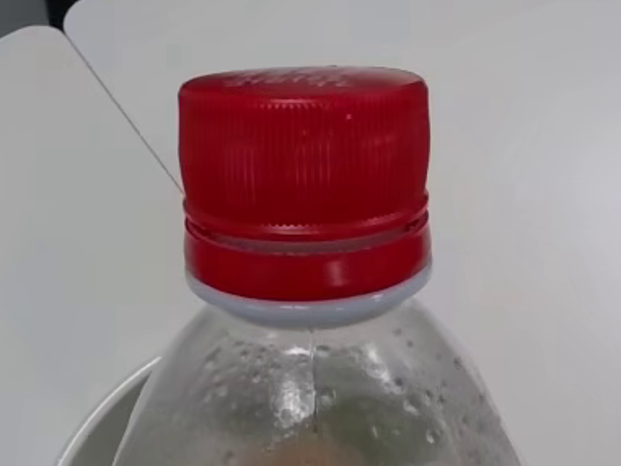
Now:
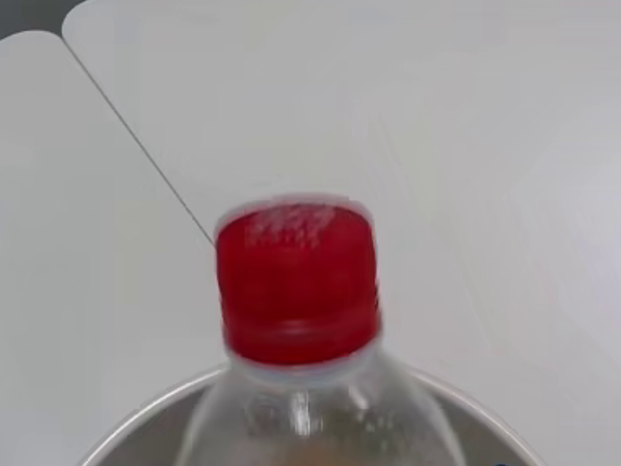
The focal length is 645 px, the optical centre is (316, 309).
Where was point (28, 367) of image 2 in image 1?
[32, 344]
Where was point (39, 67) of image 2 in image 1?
[41, 62]
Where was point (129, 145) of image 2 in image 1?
[126, 137]
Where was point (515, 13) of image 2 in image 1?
[492, 14]
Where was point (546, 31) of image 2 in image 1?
[521, 32]
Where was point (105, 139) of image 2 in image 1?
[103, 131]
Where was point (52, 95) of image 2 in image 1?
[53, 88]
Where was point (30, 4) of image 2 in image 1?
out of view
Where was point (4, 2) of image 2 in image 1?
out of view
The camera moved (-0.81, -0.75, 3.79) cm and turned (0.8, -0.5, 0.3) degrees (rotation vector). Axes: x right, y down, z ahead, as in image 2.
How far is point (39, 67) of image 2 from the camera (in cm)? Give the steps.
Match in image 1: (41, 62)
Lens distortion: small
Corrected for the turn = (41, 62) rotated by (-0.8, 0.5, -0.3) degrees = (48, 75)
Disparity in x = 48 − 39 = 9 px, too small to triangulate
Depth by eye ≈ 60.7 cm
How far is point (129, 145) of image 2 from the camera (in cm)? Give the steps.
Match in image 1: (126, 137)
Lens distortion: small
Corrected for the turn = (126, 137) rotated by (-0.8, 0.5, -0.3) degrees = (132, 148)
Disparity in x = 132 − 129 = 3 px, too small to triangulate
Depth by eye ≈ 56.8 cm
